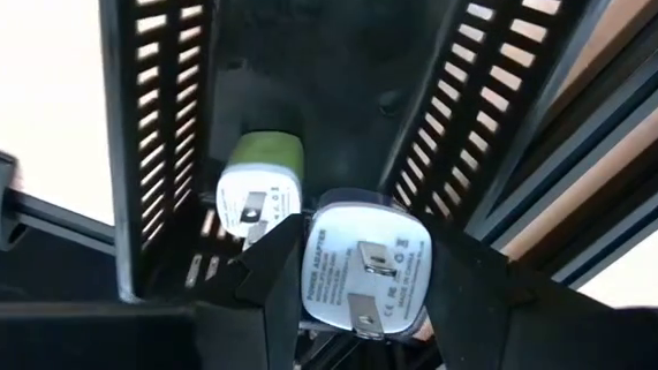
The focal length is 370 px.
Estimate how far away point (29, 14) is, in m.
0.13
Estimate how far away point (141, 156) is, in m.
0.11
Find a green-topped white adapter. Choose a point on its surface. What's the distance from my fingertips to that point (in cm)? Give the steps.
Where the fingertips would meet: at (358, 228), depth ≈ 10.9 cm
Green-topped white adapter: at (258, 186), depth ≈ 13.6 cm
Forward = object depth − fingertip depth = 13.6 − 10.9 = 2.7 cm
Right of the fingertips ≈ -3.4 cm
Down from the fingertips ≈ -1.1 cm
Total distance = √(forward² + right² + down²) = √(2.7² + (-3.4)² + (-1.1)²) = 4.5 cm
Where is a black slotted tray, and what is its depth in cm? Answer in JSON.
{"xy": [296, 59], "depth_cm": 14.4}
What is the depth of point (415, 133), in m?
0.16
